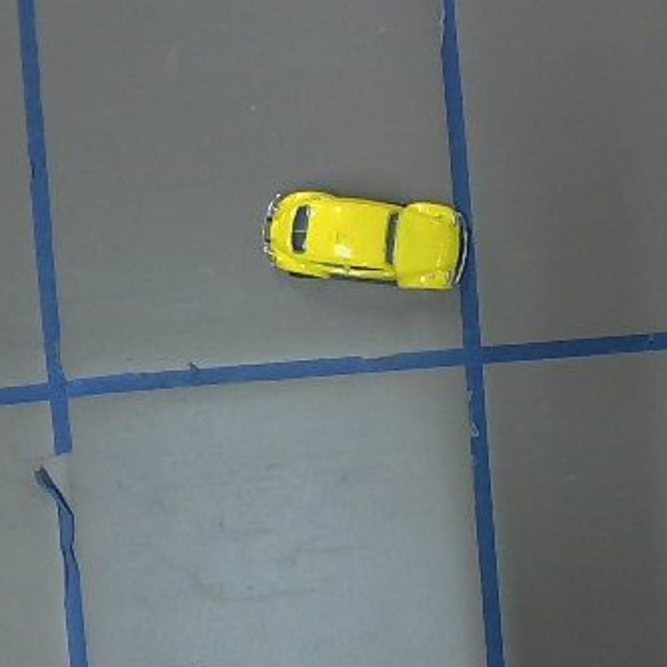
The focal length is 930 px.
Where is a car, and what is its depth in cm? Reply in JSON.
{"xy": [321, 235], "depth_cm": 49.9}
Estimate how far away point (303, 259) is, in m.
0.505
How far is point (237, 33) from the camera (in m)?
0.531
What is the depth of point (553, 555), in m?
0.534
